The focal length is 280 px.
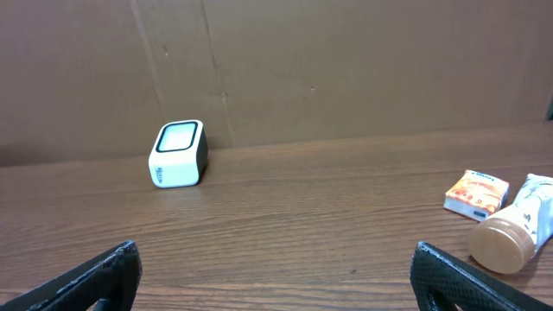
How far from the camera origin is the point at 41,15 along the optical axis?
577mm

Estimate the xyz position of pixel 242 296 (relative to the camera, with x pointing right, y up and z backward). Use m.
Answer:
(-0.033, -0.150, -0.294)

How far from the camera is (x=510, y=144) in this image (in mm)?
504

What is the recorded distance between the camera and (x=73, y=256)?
0.39 metres

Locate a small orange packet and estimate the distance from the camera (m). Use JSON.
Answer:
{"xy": [475, 192], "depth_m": 0.353}

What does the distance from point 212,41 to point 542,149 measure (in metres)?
0.63

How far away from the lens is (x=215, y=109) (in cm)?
62.8

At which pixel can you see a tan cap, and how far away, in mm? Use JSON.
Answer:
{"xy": [518, 229], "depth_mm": 264}

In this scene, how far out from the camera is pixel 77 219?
18.36 inches

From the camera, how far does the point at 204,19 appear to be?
21.63 inches

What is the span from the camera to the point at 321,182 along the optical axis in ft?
1.55

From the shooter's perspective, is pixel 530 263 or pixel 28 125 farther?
pixel 28 125

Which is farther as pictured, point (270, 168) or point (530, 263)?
point (270, 168)

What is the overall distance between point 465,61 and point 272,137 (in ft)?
1.36

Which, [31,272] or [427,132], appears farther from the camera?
[427,132]

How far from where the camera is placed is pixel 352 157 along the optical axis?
1.764 feet

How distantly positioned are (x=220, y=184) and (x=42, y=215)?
0.32m

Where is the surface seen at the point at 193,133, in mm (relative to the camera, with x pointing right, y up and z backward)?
(-156, 40, -542)

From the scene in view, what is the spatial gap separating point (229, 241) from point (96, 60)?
515 mm
